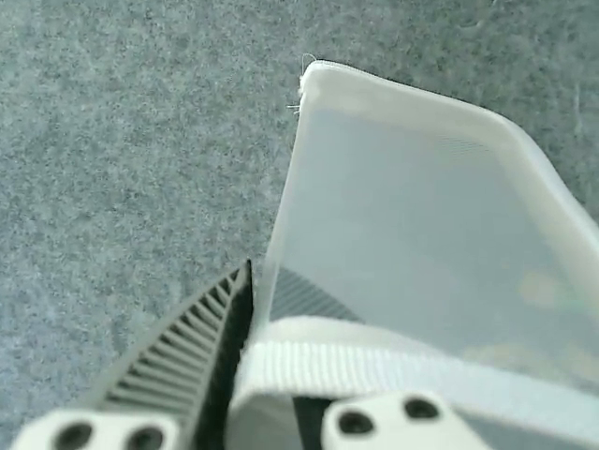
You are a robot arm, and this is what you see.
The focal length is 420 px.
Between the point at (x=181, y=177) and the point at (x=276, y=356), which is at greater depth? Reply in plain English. The point at (x=181, y=177) is deeper.
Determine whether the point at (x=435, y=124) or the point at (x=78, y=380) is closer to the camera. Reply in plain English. Looks like the point at (x=435, y=124).
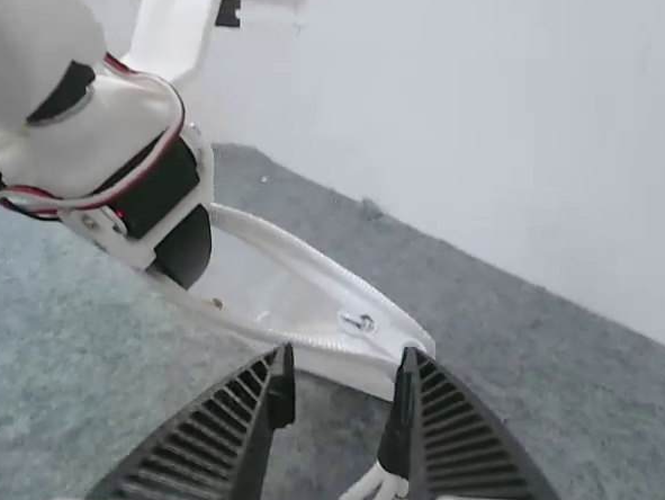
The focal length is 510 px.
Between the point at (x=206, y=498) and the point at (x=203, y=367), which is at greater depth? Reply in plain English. The point at (x=203, y=367) is deeper.
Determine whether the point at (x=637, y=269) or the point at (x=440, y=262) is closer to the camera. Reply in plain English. Looks like the point at (x=637, y=269).
